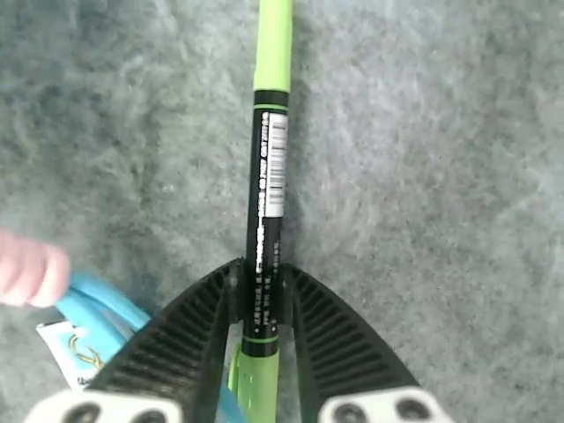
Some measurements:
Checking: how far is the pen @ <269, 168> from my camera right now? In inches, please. 4.6
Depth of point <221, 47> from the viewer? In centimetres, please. 12.9
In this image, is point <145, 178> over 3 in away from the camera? Yes.
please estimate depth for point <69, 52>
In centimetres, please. 12.6
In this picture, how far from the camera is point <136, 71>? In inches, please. 5.0
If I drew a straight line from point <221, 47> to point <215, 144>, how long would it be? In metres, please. 0.031
